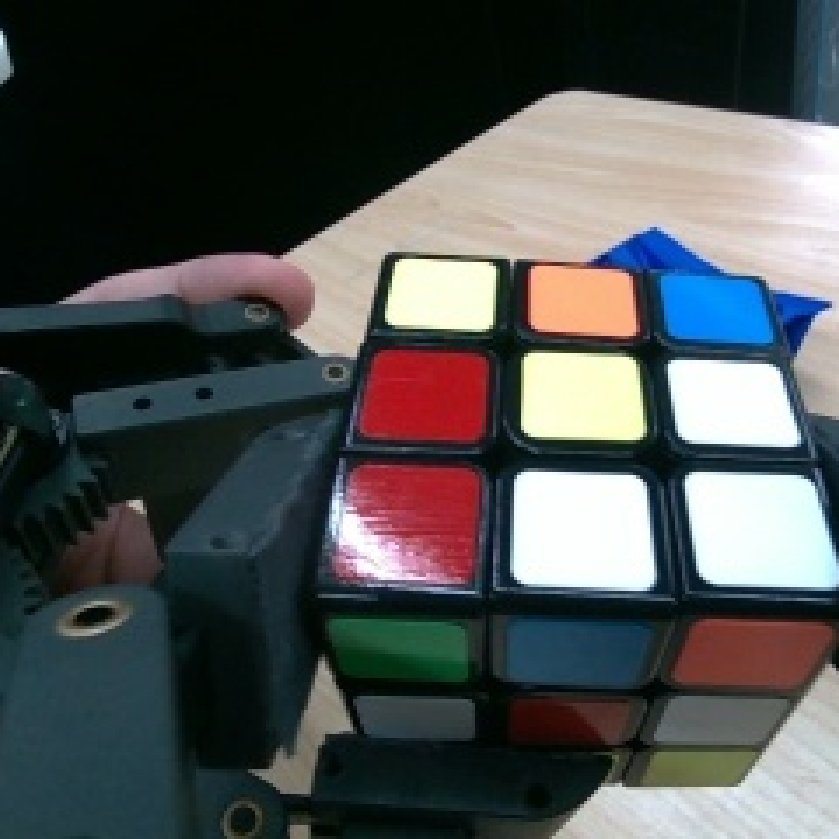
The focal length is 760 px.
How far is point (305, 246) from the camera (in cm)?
51.8
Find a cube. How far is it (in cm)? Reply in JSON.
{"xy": [585, 435], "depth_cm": 8.3}
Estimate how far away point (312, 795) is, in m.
0.10
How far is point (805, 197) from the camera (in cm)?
44.0
